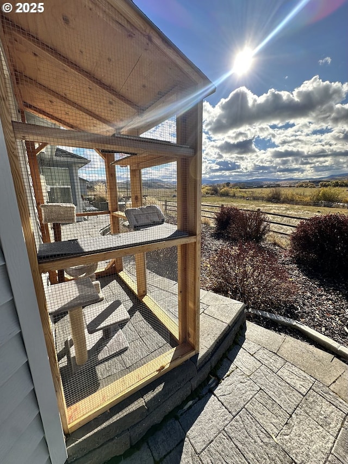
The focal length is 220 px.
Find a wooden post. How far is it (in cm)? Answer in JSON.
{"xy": [190, 226], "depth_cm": 169.5}
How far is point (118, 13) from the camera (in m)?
1.181
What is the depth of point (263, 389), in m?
1.758
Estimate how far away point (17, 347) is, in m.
1.067
